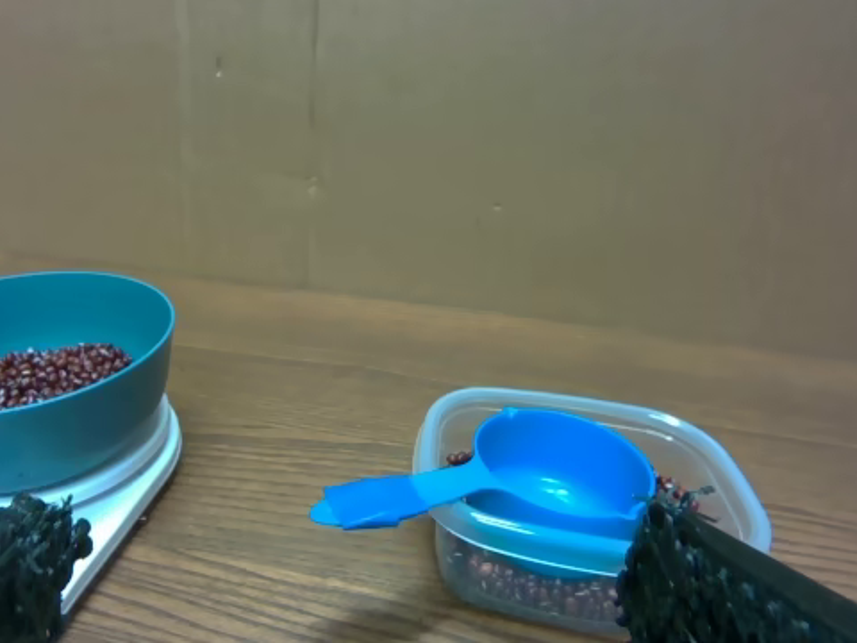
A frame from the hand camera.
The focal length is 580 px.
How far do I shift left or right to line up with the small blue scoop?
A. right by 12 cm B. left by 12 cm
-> A
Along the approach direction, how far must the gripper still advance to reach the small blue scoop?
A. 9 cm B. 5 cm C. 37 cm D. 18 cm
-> D
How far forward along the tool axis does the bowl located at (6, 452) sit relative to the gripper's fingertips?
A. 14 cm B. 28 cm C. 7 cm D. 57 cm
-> A
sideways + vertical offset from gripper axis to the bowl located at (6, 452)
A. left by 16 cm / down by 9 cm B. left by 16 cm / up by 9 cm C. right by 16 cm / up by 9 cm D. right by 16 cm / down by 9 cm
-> A
